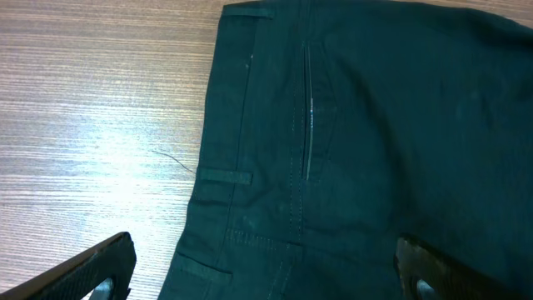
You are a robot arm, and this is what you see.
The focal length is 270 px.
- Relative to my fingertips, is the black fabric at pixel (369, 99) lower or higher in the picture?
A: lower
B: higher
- B
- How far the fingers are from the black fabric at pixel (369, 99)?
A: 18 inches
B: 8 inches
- B
